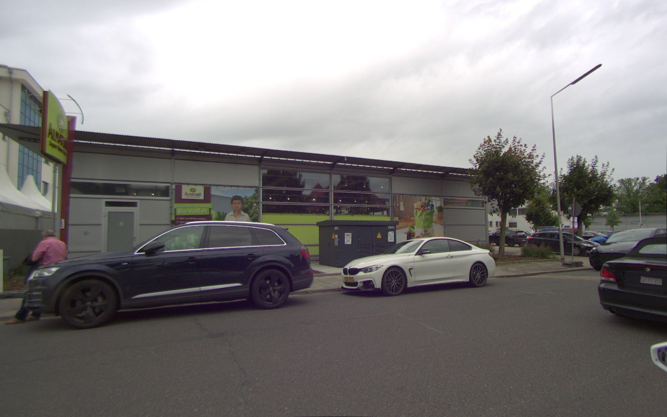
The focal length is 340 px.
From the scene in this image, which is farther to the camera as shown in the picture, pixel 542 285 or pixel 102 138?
pixel 102 138

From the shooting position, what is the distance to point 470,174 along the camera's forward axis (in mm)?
18906

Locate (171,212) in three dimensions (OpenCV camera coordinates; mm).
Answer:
(-6981, 80, 14480)

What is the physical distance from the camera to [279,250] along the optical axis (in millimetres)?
6900

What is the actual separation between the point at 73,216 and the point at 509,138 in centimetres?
2063

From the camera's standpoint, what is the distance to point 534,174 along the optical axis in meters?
18.8

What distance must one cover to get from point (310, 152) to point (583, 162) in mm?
20945

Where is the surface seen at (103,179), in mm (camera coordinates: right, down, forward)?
(-9218, -1191, 13573)

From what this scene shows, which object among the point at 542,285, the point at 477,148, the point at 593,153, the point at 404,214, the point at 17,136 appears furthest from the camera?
the point at 593,153

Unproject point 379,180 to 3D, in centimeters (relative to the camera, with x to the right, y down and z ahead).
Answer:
(256, -171, 2009)

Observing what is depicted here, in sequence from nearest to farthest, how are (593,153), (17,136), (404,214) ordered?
1. (17,136)
2. (404,214)
3. (593,153)

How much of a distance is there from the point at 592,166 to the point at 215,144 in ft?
82.8

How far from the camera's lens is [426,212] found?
20.5 meters

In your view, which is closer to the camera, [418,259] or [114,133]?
[418,259]

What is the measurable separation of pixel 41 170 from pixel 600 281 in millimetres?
49471

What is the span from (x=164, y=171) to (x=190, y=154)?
1285mm

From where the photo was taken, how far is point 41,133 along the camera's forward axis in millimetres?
9341

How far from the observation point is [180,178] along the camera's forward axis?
14774 millimetres

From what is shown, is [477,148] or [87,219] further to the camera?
[477,148]

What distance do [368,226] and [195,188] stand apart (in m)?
7.67

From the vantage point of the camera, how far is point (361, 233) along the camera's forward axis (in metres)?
14.4

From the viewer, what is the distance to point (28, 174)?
25.2 m

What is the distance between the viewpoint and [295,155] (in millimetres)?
16674
